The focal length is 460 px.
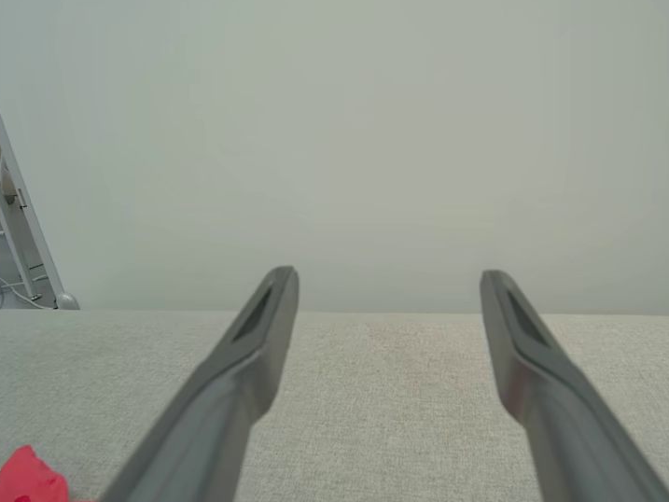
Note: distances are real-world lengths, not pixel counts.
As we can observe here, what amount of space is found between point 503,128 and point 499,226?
13.3cm

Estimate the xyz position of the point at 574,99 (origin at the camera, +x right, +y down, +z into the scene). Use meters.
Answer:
(0.285, -0.180, 0.516)

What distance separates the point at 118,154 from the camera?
765mm

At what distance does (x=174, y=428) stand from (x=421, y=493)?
251 mm

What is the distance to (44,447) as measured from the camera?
35.4 centimetres

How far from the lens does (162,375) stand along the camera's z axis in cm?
42.3

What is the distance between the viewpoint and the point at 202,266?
806 millimetres

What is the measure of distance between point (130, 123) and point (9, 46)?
9.37 inches

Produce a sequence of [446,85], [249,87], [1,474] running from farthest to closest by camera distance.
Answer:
1. [249,87]
2. [446,85]
3. [1,474]

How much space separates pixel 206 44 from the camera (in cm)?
63.9

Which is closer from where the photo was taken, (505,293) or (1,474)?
(505,293)

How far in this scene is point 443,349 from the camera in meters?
0.424

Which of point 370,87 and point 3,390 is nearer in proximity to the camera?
point 3,390

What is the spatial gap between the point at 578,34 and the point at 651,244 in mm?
281

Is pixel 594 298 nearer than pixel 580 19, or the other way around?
pixel 580 19

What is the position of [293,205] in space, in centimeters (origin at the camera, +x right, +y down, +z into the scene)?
(-6.2, -6.9, 70.1)

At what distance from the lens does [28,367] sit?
0.462 metres

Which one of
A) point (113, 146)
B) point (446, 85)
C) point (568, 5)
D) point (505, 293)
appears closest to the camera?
point (505, 293)

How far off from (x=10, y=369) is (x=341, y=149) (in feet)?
1.469

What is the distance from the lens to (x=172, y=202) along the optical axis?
0.769 m

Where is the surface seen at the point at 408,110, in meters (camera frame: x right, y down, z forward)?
(0.096, -0.183, 0.588)

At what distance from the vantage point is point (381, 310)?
0.725 metres

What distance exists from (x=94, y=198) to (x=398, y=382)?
2.206 ft
